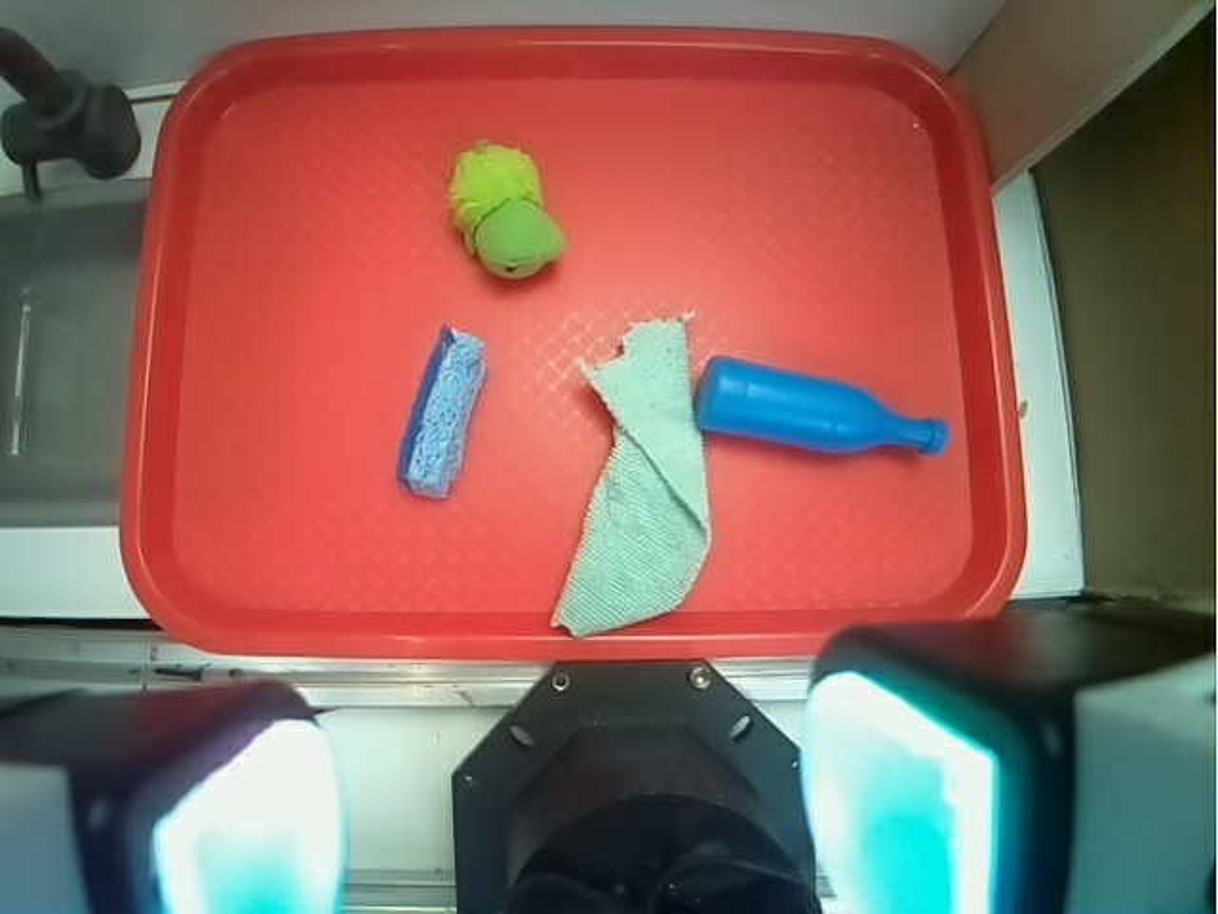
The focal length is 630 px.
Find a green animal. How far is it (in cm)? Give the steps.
Pixel: (505, 210)
Edges: (457, 227), (540, 195)
Apparent span = sqrt((540 - 457)^2 + (227 - 195)^2) = 89 px
Physical span ≈ 4.4 cm
Depth = focal length * physical span / apparent span = 630 * 4.4 / 89 = 31.1 cm
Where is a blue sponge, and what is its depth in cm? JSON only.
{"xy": [444, 412], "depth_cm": 29.1}
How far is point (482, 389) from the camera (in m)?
0.31
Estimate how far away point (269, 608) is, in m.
0.30
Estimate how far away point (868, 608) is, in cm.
30.0
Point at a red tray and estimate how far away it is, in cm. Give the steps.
Pixel: (840, 172)
Edges: (136, 344), (1009, 344)
Apparent span = 1009 - 136 = 873 px
Physical span ≈ 43.2 cm
Depth = focal length * physical span / apparent span = 630 * 43.2 / 873 = 31.2 cm
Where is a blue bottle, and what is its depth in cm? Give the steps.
Pixel: (807, 412)
Edges: (816, 452), (829, 379)
Apparent span = sqrt((829 - 816)^2 + (452 - 379)^2) = 74 px
Physical span ≈ 3.4 cm
Depth = focal length * physical span / apparent span = 630 * 3.4 / 74 = 28.9 cm
